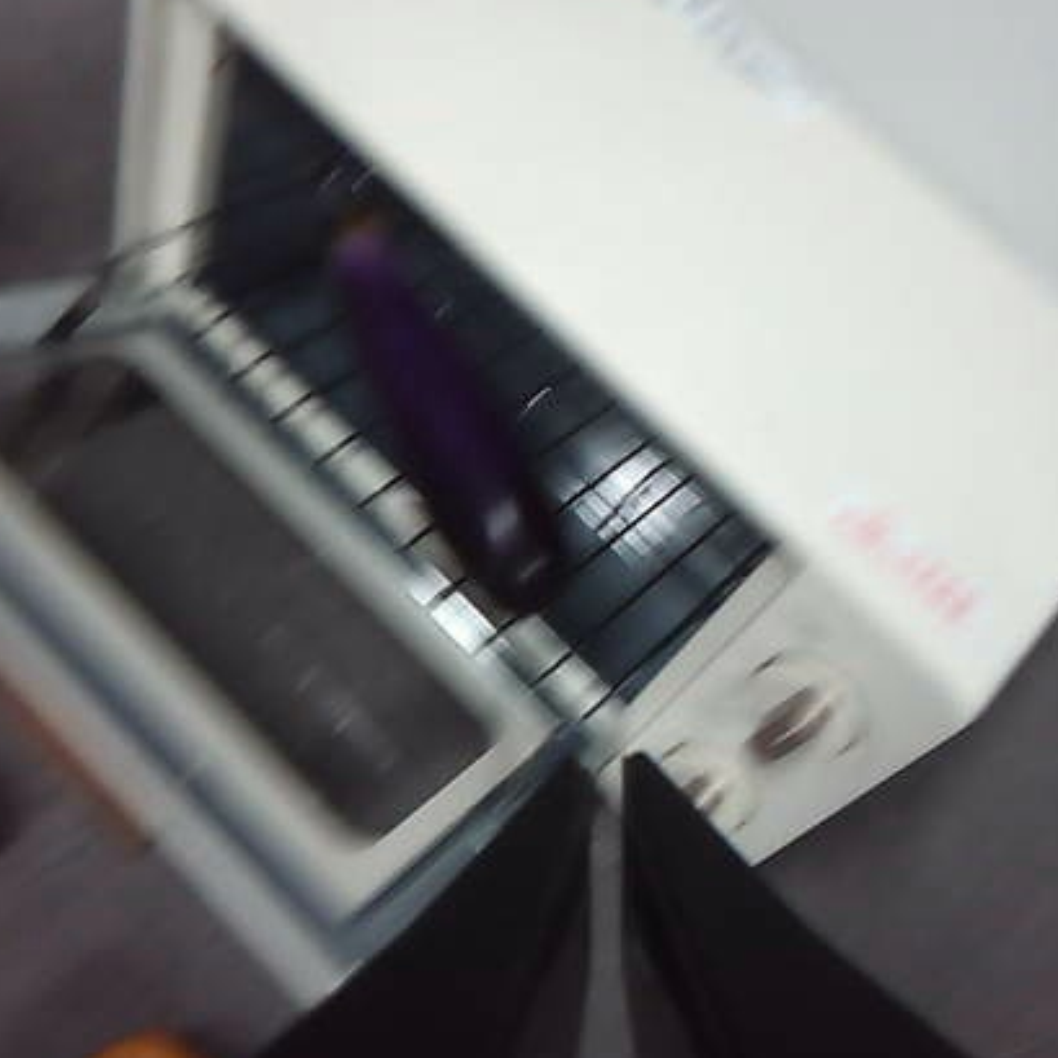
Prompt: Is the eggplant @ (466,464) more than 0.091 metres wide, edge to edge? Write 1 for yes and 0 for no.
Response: 0

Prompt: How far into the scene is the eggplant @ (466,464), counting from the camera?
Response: 43.6 centimetres

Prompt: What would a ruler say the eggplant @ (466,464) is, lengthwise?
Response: 16.7 centimetres

